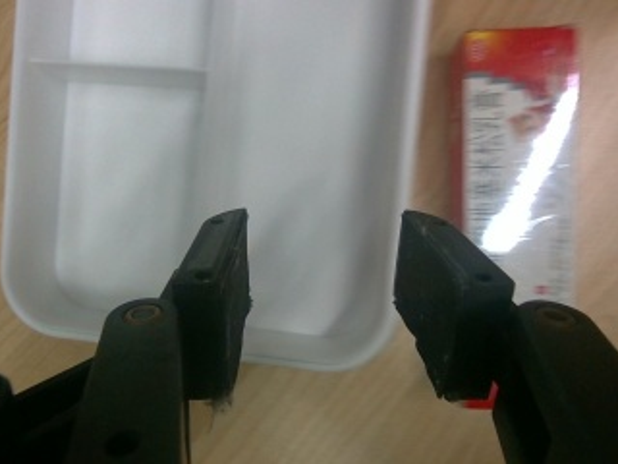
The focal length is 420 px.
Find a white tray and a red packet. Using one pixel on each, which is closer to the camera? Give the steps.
White tray: pixel (215, 145), depth ≈ 18.6 cm
Red packet: pixel (518, 153), depth ≈ 15.2 cm
Depths: 15.2 < 18.6
Closer: red packet
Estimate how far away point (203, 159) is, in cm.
18.6
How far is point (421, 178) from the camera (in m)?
0.177
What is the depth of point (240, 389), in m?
0.187
